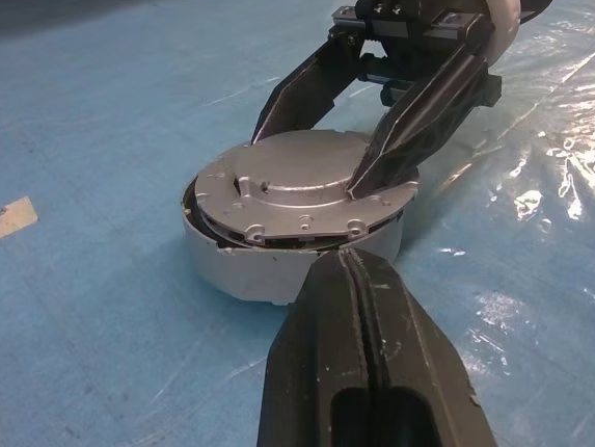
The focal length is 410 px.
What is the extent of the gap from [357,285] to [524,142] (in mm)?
247

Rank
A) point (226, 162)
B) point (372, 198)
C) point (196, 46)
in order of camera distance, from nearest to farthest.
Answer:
point (372, 198) < point (226, 162) < point (196, 46)

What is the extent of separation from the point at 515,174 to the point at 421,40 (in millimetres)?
127

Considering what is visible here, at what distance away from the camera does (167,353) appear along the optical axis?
16.8 centimetres

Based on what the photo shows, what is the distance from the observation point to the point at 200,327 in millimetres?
175

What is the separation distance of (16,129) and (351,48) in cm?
26.3

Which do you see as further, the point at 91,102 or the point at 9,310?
the point at 91,102

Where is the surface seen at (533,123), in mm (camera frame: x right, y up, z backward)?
(166, 71, -284)

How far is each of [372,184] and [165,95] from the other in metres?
0.254

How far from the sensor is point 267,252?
0.132 metres

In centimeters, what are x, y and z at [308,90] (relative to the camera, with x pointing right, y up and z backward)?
(0.5, 6.0, -18.6)

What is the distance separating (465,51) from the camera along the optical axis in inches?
5.79

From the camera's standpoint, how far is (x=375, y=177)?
144 millimetres

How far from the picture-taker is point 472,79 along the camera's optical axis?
0.147 m

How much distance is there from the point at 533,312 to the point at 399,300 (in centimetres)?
14.1

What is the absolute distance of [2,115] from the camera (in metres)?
0.318

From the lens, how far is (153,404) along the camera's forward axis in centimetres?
15.4

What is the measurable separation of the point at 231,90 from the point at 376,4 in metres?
0.194

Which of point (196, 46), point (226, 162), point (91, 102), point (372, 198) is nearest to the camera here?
point (372, 198)

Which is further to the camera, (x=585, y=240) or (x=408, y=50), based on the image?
(x=585, y=240)

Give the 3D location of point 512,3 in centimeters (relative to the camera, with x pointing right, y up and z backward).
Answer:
(8.9, 9.1, -16.6)

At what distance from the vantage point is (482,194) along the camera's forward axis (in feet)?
0.766

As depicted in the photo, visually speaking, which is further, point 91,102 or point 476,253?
point 91,102
